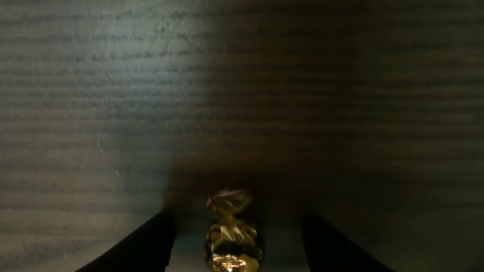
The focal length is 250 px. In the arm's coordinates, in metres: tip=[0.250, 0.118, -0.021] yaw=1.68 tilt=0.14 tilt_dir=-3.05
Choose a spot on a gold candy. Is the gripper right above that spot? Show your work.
Gold candy: pixel (235, 242)
Where the gripper would land: (241, 214)
Gap right in the image ≈ -0.002 m
Gap up in the image ≈ -0.002 m
Image right, in the arm's axes = (cos(yaw), sin(yaw)) = (cos(1.68), sin(1.68)) = (-0.109, 0.994)
Image up, in the arm's axes = (-sin(yaw), cos(yaw)) = (-0.994, -0.109)
Move = gap right × image right + gap up × image up = -0.002 × (-0.109, 0.994) + (-0.002) × (-0.994, -0.109) = (0.002, -0.002) m
New position = tip + move = (0.250, 0.118) + (0.002, -0.002) = (0.252, 0.116) m
Distance to move = √(0.002² + (-0.002)²) = 0.003 m
Lined up (within 0.02 m)? 0.003 < 0.02, so yes
